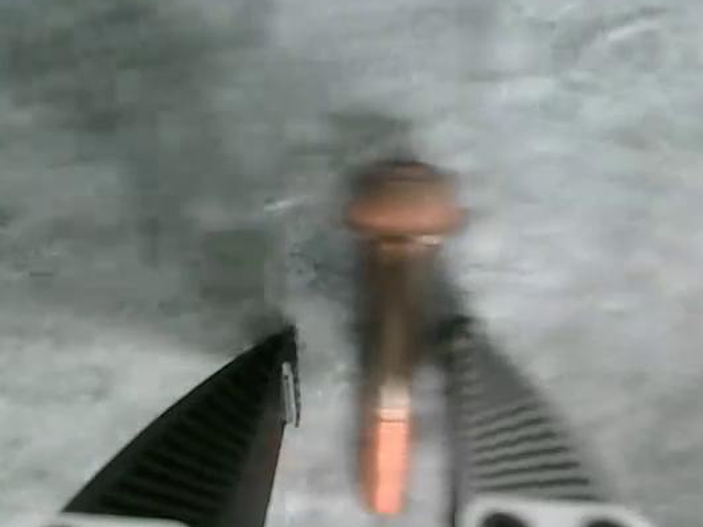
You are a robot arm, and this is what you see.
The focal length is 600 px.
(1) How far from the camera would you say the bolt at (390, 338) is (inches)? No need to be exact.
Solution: In camera coordinates, the bolt at (390, 338) has a depth of 4 inches.
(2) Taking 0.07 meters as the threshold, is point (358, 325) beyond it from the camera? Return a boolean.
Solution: true
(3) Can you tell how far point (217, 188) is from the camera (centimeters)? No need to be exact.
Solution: Seen from the camera, point (217, 188) lies at a depth of 10 centimeters.
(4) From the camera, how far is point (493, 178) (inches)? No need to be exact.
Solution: Relative to the camera, point (493, 178) sits at a depth of 4 inches.
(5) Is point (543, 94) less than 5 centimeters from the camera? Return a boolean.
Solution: false
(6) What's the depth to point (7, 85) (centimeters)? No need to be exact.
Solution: The range from the camera to point (7, 85) is 9 centimeters.
